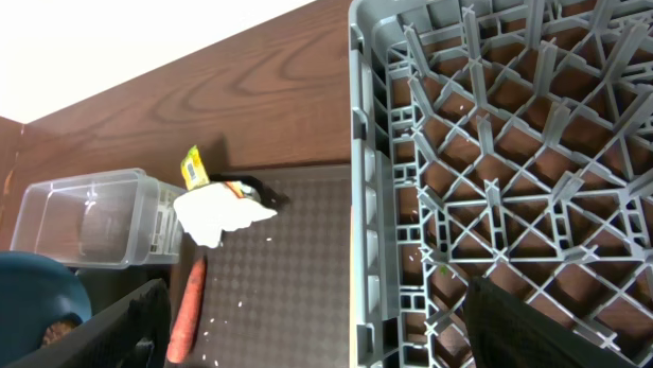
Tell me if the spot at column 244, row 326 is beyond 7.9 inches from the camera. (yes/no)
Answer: Yes
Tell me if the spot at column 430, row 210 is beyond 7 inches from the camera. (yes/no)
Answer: Yes
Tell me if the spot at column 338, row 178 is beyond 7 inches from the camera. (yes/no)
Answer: Yes
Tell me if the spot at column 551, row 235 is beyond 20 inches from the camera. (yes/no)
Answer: No
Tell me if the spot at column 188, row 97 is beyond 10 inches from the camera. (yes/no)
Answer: Yes
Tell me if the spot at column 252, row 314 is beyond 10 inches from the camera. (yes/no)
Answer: Yes
